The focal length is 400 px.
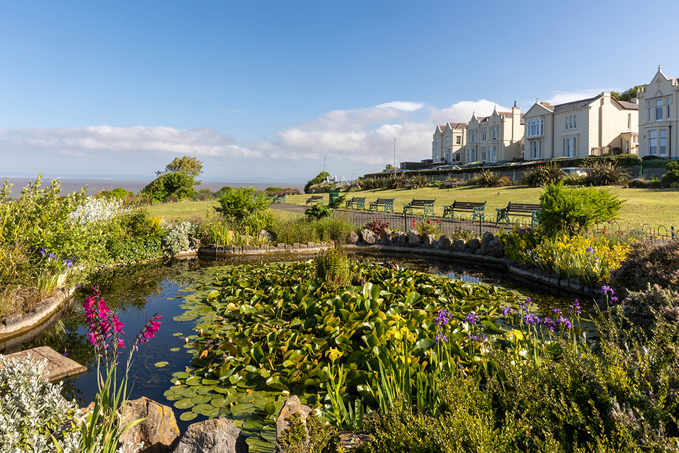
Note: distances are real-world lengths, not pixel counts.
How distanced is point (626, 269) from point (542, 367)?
389 cm

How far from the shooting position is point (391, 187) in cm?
3625

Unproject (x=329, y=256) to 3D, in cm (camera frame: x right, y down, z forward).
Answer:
(-17, 52, 707)

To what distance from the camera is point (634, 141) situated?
44312mm

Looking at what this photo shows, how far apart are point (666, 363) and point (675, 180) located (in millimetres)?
25778

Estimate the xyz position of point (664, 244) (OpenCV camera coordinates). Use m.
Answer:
(4.39, 0.24, 5.45)

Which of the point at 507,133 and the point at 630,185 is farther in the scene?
the point at 507,133

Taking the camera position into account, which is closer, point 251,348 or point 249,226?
point 251,348

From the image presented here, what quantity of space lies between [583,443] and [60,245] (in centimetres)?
732

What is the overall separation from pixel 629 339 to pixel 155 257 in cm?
1042

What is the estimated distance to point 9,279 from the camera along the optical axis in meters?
5.96

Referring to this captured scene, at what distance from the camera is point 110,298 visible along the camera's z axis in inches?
285

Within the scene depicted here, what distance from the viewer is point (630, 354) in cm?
261

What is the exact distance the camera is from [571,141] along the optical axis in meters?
46.2

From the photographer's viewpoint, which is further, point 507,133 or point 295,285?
point 507,133

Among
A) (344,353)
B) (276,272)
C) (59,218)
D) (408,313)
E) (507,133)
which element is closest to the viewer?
(344,353)

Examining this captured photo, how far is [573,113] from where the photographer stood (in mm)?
45656

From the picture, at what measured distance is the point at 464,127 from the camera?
6762 centimetres

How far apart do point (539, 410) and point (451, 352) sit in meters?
1.64

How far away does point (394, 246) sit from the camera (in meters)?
12.4

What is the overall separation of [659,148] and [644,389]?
4587 centimetres

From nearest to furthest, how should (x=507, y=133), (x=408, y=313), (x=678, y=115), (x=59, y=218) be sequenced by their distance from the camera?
(x=408, y=313)
(x=59, y=218)
(x=678, y=115)
(x=507, y=133)

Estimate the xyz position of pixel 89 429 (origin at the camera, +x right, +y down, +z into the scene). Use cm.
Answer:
(-146, 118, 235)
